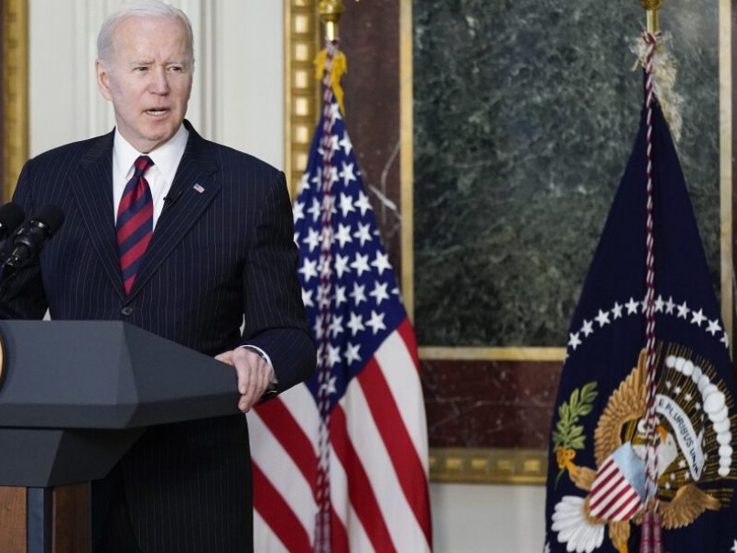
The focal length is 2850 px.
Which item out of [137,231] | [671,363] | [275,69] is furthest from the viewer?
[275,69]

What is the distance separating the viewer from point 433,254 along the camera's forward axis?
9048mm

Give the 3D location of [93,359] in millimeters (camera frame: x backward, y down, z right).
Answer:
(-3925, 114, -379)

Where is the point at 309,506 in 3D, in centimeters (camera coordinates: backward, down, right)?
(-827, 67, -17)

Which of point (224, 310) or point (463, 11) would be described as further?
point (463, 11)

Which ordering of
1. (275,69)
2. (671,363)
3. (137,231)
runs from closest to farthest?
(137,231) < (671,363) < (275,69)

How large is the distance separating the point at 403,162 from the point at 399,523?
1.40m

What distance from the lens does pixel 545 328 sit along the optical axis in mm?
8942

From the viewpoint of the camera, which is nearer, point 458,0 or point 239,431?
point 239,431

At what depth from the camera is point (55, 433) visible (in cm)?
404

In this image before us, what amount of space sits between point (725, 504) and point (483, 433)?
4.57 feet

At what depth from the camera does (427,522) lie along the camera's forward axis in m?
8.17

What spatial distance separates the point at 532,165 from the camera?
8908 millimetres

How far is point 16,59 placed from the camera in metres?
9.36

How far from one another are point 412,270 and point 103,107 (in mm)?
1119

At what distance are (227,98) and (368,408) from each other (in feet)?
4.88

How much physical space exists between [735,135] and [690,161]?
6.2 inches

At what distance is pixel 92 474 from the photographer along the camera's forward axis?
432cm

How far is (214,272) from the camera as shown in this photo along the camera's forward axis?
193 inches

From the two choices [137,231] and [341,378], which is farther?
[341,378]

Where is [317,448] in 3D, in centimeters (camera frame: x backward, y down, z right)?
(-825, 50, -15)

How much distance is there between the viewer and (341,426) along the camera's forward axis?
829cm

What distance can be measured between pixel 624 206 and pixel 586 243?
87 centimetres
